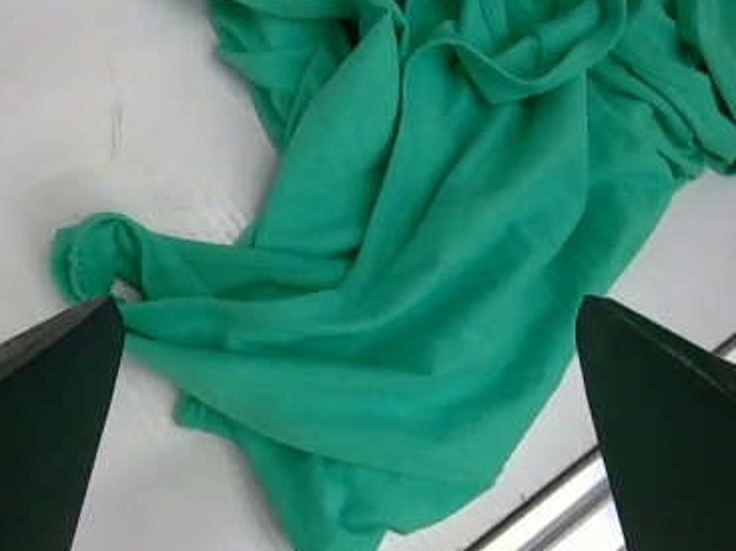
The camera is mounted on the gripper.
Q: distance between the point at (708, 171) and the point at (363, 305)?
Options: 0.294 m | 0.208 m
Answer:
0.208 m
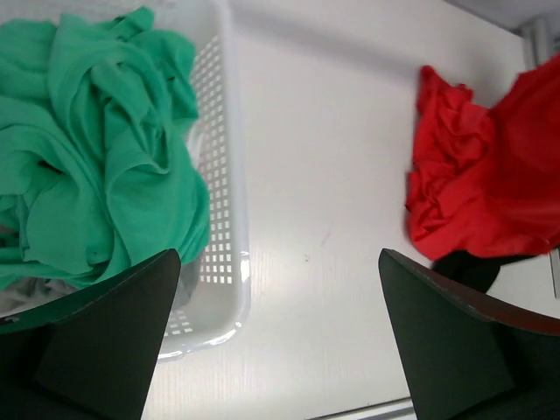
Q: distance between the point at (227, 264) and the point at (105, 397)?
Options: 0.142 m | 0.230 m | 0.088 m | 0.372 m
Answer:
0.230 m
